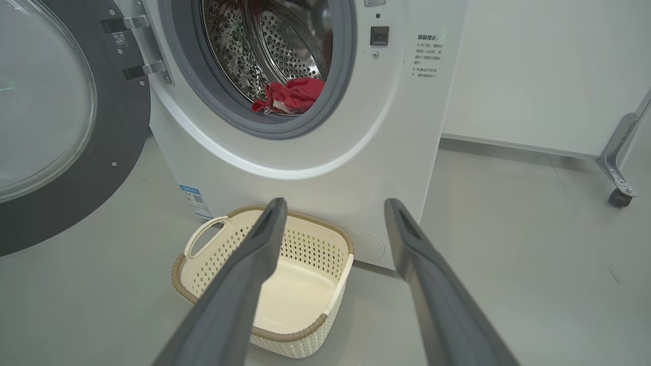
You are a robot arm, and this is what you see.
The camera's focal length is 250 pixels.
Distance of the washing machine seen at (355,153) from the lens? (Unit: centimetres) Round it. Digits only. 39
How far into the scene is pixel (388,32), counting from the camera? (Unit: centimetres) Round it. Digits only. 29
Which of the open door seen at (117,153) and the basket seen at (310,244) is the camera farther from? basket
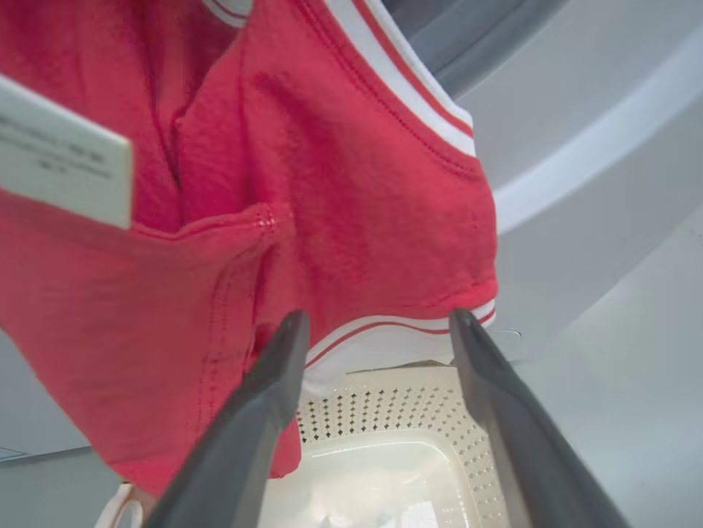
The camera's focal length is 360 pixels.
Distance of pixel (577,250) from the lens? (Unit: centimetres) Round it. Digits only. 22
How far into the scene is pixel (456,175), counting from the camera? (Unit: centimetres) Round it. Digits only. 12
Which of the washing machine seen at (586,221) and the red clothes seen at (344,184) is the camera farther from? washing machine
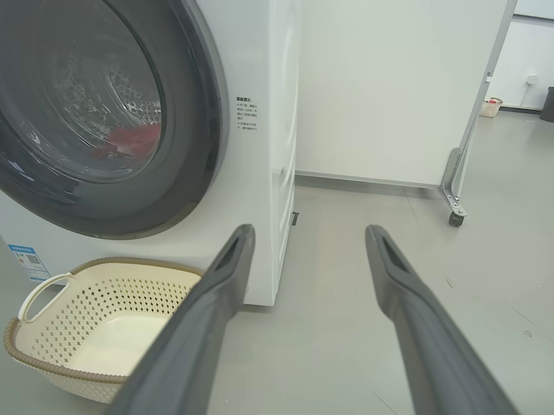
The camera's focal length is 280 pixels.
Distance of pixel (301,179) from the lens? (Unit: centimetres) Round it. Digits only. 120
How far into the scene is pixel (513,279), counting from the camera? (Unit: centimetres) Round it. Digits only. 73
Which of pixel (240,142) and pixel (120,150) is the camera farther from? pixel (120,150)
